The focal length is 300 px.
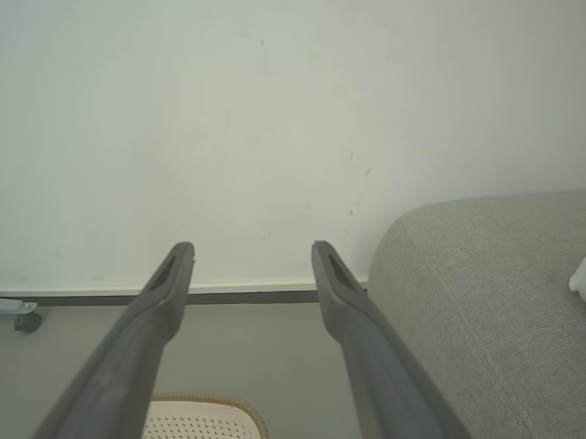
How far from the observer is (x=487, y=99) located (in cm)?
54.4

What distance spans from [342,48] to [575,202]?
40.7 cm

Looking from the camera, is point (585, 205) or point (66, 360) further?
point (66, 360)

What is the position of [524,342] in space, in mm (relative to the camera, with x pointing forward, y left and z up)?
(253, -196, -105)

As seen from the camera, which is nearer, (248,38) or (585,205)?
(585,205)

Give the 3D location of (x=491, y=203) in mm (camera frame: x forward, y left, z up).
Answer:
(445, -282, 22)

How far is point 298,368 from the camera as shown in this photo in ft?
1.970

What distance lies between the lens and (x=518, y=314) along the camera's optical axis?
27.5cm

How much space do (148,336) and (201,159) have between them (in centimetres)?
57.7

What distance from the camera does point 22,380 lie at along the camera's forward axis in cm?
59.0

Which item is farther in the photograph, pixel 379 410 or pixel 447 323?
pixel 447 323

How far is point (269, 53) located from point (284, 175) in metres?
0.218

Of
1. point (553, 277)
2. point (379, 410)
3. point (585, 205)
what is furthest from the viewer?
point (585, 205)

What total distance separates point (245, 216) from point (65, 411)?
0.616 metres

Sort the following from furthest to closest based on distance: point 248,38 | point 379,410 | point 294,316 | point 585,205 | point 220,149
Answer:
point 294,316
point 220,149
point 248,38
point 585,205
point 379,410

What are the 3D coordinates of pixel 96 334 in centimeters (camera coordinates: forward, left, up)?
(70.6, 51.9, -30.3)

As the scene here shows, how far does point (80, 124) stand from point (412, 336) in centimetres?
70.8

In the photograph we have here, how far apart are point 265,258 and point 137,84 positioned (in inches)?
17.63

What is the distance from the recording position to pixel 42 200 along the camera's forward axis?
0.654m

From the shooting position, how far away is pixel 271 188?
629 mm

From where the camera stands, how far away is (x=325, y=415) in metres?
0.514

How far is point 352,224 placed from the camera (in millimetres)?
661

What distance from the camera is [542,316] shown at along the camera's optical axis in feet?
0.872
